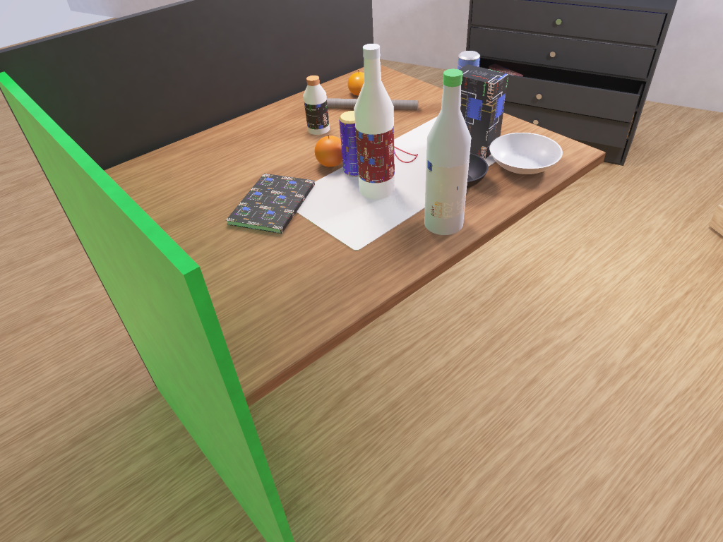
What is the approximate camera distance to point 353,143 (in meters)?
1.142

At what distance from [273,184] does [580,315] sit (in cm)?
126.0

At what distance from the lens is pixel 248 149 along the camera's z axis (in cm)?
131.8

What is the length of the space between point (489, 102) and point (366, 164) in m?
0.302

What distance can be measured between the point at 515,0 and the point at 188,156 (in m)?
1.765

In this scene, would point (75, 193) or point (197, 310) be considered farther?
point (75, 193)

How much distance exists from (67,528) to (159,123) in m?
1.101

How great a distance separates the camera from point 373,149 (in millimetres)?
1052

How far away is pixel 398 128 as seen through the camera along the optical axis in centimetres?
135.9

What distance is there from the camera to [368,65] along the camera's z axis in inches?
38.03

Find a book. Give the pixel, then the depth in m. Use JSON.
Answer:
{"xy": [271, 203], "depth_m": 1.121}

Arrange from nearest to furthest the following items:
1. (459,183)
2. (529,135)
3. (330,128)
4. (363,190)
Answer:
(459,183)
(363,190)
(529,135)
(330,128)

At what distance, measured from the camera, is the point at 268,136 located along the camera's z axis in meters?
1.362

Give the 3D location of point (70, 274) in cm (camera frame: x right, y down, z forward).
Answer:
(-119.7, 1.6, 221.7)

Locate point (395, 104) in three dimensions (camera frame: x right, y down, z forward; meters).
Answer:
(0.088, -0.438, 1.414)

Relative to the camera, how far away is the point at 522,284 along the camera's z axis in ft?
6.685

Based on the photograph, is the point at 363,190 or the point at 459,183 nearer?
the point at 459,183

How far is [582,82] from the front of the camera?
8.534 feet
